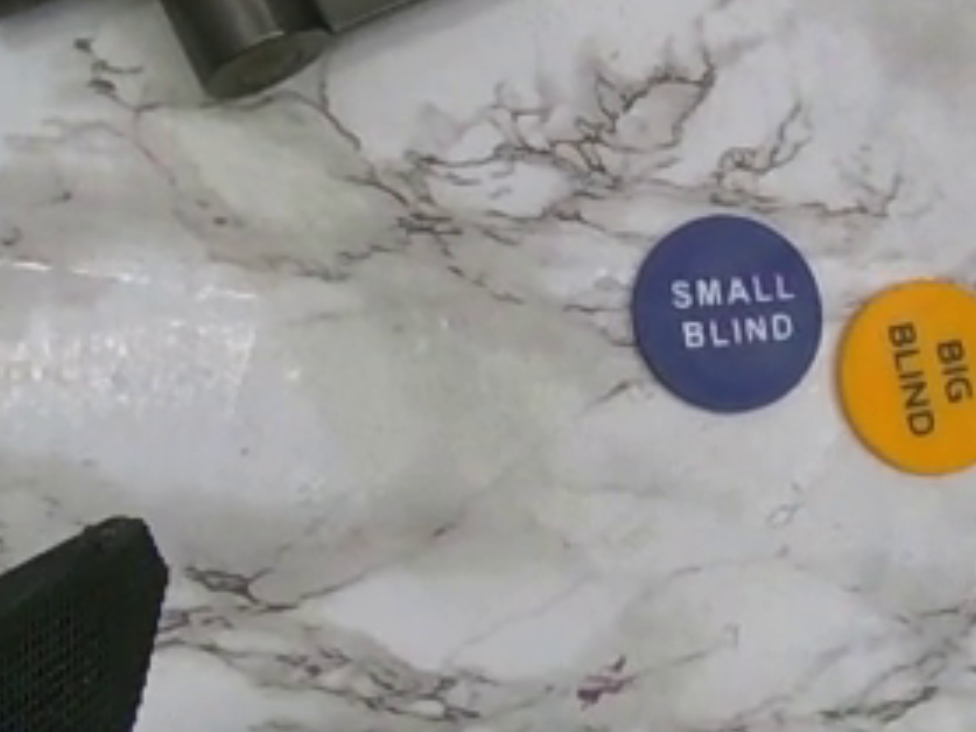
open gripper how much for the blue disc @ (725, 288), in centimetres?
~4.6 centimetres
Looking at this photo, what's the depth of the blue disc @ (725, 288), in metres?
~0.332 metres
